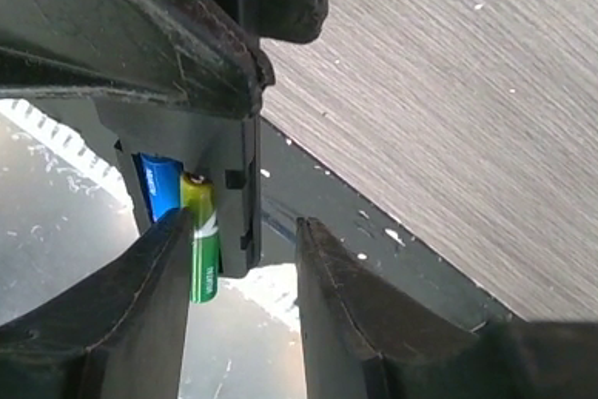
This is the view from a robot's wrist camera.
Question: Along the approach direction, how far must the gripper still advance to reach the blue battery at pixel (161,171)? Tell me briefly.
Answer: Approximately 0.006 m.

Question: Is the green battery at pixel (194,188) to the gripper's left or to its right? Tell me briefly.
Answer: Easy: left.

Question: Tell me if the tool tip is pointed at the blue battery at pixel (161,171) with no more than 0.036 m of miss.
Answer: Yes

